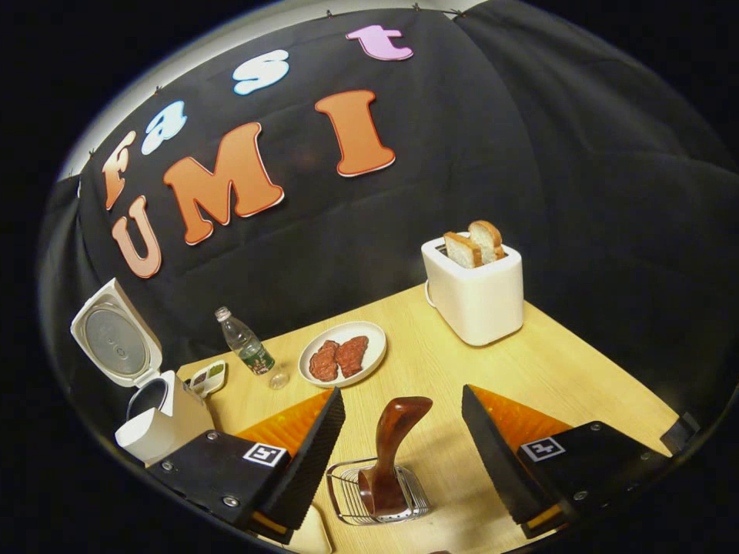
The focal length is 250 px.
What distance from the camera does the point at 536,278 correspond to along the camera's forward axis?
0.753 metres

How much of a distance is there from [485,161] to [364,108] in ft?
1.276

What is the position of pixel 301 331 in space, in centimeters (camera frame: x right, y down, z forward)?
(-19.8, 17.4, 67.5)

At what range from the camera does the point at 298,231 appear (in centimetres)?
65.2

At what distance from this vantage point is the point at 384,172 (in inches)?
24.00

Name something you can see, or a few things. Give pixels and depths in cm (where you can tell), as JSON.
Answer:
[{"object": "dark brown wooden spoon", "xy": [389, 454]}, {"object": "clear plastic bottle", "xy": [242, 350]}, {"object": "white square rice cooker", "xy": [157, 419]}, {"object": "pale wooden table", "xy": [565, 362], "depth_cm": 25.8}, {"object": "low wire chopstick holder", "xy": [346, 492]}]

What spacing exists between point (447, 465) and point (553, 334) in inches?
11.42

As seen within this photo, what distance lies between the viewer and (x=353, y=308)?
76.1cm

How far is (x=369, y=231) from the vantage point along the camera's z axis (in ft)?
2.207

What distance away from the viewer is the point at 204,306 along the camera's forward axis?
2.333 ft

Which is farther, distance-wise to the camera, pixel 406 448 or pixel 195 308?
pixel 195 308

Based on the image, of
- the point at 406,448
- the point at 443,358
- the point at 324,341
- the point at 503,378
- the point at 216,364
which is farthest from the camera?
the point at 216,364

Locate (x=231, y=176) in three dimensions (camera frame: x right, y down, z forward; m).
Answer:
(-0.393, -0.313, 0.558)

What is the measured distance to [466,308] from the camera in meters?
0.343

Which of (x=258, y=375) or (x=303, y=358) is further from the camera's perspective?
(x=303, y=358)

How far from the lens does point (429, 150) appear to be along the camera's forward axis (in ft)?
1.928

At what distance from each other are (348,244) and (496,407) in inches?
24.46

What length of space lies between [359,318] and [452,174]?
51.7 cm
